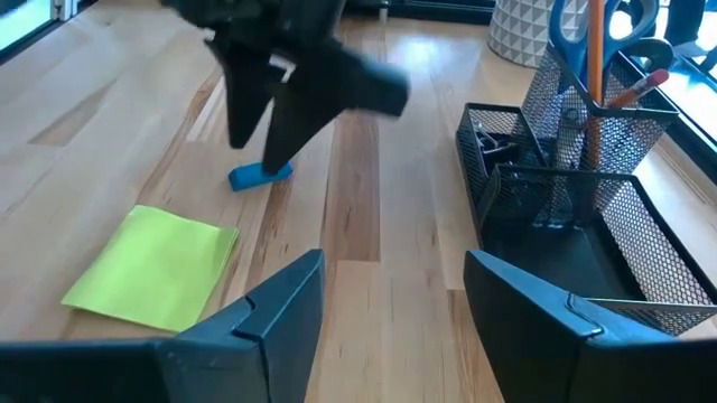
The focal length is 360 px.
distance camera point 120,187 27.6 cm
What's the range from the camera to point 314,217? 27.1 cm
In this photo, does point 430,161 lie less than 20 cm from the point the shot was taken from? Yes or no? No
